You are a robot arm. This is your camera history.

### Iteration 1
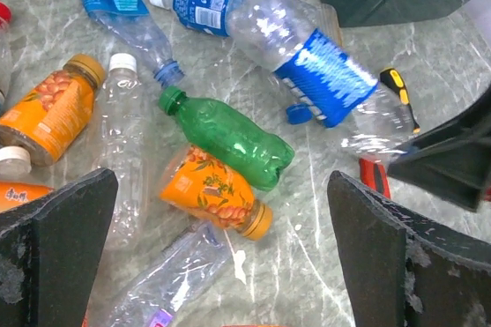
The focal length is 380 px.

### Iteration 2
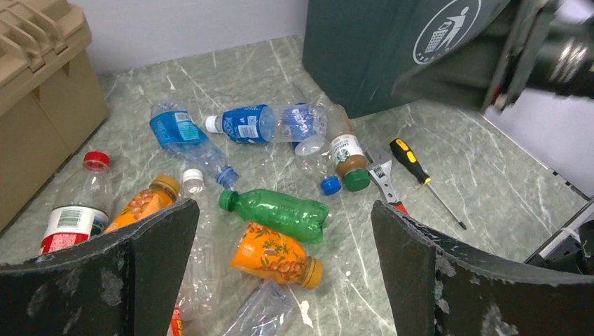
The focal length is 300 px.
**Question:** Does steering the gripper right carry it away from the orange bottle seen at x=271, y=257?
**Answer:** Yes.

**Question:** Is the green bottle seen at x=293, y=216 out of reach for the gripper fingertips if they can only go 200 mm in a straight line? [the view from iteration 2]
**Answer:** Yes.

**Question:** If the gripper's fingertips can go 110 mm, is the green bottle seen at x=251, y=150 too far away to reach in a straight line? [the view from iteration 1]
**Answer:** Yes.

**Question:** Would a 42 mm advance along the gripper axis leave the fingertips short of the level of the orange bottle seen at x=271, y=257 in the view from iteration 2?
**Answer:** Yes.

